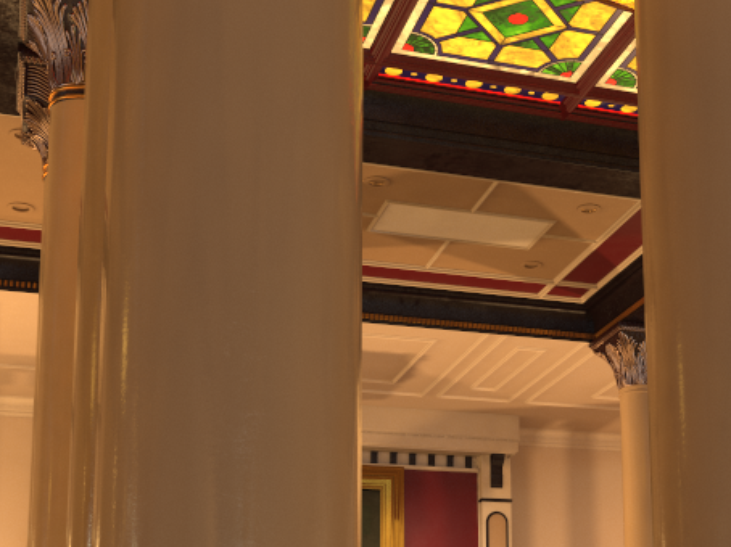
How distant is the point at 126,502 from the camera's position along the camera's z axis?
1800mm

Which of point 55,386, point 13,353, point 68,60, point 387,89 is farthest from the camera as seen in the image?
point 13,353

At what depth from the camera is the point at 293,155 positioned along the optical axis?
1.94 m

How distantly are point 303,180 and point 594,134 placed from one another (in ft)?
23.9

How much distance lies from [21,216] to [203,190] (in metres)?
9.15

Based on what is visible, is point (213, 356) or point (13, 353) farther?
point (13, 353)

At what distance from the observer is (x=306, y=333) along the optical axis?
1.87 meters

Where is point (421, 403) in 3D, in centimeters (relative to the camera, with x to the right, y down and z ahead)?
(63, 145, 1591)

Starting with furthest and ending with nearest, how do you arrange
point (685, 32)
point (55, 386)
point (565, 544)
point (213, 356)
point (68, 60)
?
point (565, 544), point (68, 60), point (55, 386), point (685, 32), point (213, 356)

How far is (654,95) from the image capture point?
2304mm

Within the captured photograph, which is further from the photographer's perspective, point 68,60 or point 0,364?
point 0,364

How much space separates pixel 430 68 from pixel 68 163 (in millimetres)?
2352

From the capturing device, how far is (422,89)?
8708 mm

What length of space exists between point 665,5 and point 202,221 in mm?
890

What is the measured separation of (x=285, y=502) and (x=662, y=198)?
0.83 m

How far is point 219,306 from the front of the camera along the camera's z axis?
185 centimetres

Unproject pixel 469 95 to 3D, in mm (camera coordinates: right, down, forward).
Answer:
(623, -1055, 8767)

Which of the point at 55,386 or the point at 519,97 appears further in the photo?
the point at 519,97

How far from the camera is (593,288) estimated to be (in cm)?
1191

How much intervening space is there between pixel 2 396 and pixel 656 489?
46.7ft

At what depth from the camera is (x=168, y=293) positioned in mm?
1865

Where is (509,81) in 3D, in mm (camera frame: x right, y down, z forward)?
(844, -1119, 8550)

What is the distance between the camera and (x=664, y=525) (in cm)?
207
